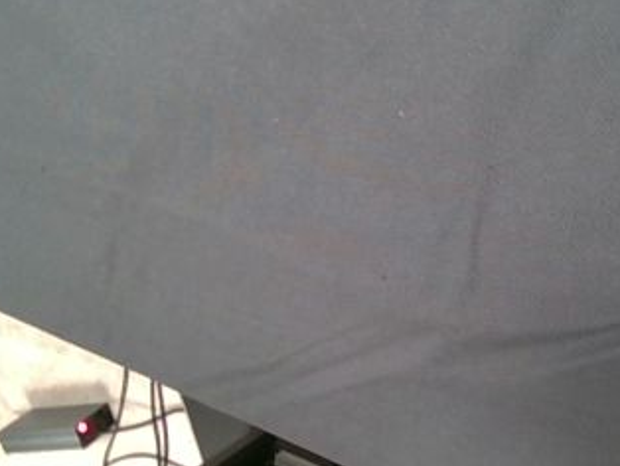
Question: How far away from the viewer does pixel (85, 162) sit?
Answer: 0.265 meters

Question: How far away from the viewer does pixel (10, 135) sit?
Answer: 0.274 meters

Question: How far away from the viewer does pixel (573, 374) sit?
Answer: 0.216 meters

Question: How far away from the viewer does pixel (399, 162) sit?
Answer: 0.220 meters

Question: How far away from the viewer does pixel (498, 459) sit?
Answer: 0.236 meters

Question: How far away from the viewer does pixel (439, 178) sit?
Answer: 0.216 meters

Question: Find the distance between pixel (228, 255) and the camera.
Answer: 0.253 meters

